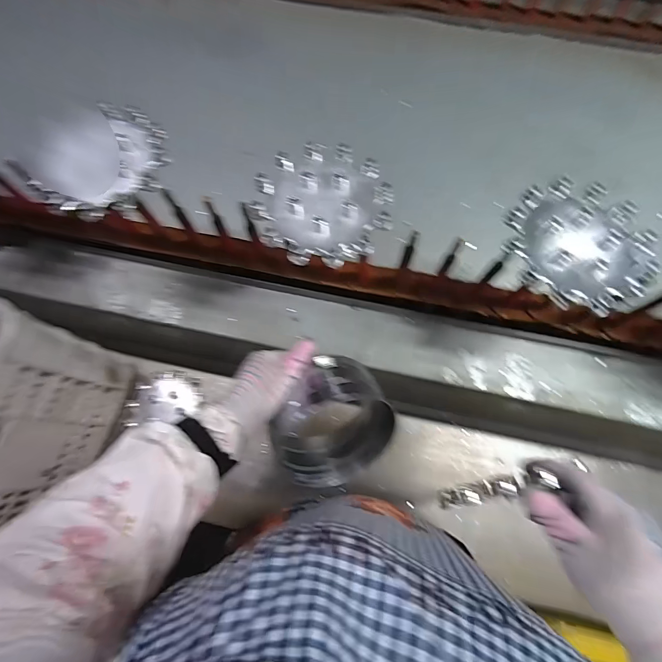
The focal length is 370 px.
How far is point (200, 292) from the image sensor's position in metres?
0.572

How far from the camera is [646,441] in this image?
71.1 centimetres

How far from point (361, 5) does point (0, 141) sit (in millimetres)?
1082

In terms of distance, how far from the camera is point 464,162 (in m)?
0.710

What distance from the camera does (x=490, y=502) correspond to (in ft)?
2.121

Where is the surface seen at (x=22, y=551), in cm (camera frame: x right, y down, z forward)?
(-22.3, 16.0, 27.0)

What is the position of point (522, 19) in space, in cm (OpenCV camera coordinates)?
(37.4, -60.7, 72.8)

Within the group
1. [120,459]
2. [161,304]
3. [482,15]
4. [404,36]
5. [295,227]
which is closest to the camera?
[120,459]

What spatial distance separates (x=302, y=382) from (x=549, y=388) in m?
0.348

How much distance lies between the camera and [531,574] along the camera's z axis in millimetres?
588

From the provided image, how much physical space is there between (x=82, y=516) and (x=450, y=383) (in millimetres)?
443

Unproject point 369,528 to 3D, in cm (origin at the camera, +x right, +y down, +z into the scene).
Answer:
(3.4, 17.4, 32.8)

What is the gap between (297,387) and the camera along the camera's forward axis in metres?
0.443

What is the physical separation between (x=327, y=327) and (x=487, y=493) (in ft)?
1.334

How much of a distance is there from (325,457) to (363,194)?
33.9cm

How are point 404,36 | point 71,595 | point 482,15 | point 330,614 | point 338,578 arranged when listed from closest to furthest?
point 330,614 → point 338,578 → point 71,595 → point 404,36 → point 482,15

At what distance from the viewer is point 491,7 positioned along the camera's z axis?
0.728 m

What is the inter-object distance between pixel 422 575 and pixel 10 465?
555 mm

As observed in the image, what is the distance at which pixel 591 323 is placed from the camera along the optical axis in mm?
531

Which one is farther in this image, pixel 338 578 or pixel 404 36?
pixel 404 36

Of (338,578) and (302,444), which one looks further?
(302,444)

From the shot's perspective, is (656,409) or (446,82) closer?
(656,409)

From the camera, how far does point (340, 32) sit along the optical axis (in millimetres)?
680
